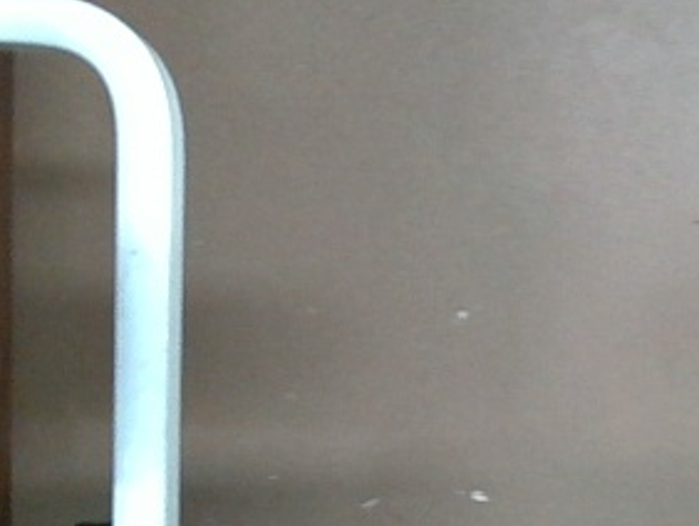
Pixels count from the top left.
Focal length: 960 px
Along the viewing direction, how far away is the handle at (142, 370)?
Maybe 5.3 inches.
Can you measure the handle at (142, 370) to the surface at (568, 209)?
About 6.9 inches.
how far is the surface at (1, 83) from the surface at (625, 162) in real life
Approximately 6.9 inches.
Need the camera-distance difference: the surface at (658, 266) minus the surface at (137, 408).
The surface at (658, 266) sits 5.7 inches further back.
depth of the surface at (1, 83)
It's roughly 6.9 inches from the lens.
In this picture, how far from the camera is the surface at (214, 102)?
11.2 inches from the camera.
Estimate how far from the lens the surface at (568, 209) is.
Roughly 11.0 inches.
